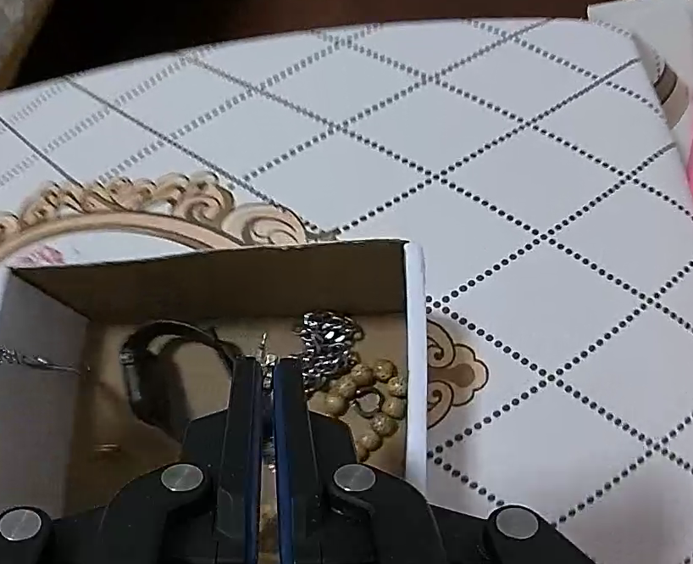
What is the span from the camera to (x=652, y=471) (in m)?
0.20

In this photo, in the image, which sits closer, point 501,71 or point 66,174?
point 501,71

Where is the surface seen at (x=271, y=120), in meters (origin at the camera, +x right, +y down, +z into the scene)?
(-0.042, -0.093, 0.292)

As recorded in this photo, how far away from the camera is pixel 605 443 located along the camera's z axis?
20.4 centimetres

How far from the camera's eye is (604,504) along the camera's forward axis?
194 mm

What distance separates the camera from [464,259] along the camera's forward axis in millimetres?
245

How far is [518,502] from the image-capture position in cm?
20.2

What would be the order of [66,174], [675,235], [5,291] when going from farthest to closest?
[66,174] > [675,235] > [5,291]

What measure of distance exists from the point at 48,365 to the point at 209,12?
1010 mm

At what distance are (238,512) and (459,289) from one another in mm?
181

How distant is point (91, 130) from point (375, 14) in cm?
77.4

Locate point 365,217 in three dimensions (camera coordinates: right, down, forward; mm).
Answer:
(10, -32, 261)

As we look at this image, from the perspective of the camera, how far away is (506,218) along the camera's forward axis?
24.9cm

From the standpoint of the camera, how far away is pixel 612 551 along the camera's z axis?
0.608 feet

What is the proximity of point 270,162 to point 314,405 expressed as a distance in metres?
0.14

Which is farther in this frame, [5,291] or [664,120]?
[664,120]

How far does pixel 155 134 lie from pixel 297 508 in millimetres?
282

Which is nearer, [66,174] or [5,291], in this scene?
[5,291]

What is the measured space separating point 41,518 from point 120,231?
0.24 metres

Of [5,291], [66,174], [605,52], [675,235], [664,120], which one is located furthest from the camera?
[66,174]

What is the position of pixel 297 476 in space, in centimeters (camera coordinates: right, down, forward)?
(-0.7, 3.3, 8.4)

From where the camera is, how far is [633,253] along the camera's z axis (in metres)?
0.23

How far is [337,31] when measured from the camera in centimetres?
31.1
